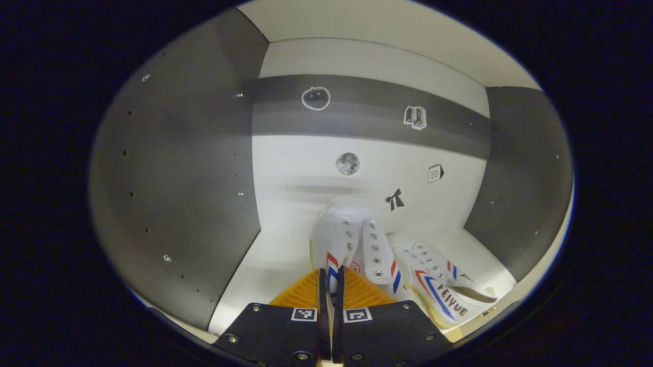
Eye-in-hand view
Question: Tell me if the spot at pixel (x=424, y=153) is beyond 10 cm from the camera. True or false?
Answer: True.

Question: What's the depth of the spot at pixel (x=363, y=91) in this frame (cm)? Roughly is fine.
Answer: Looks like 21 cm.

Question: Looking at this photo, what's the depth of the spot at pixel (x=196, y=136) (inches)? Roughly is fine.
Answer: Somewhere near 5 in.

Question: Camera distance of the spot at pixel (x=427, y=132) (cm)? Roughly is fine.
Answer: Estimated at 24 cm.

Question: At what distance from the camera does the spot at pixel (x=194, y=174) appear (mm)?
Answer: Close to 123 mm.

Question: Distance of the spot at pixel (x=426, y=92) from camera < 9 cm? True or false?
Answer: False.

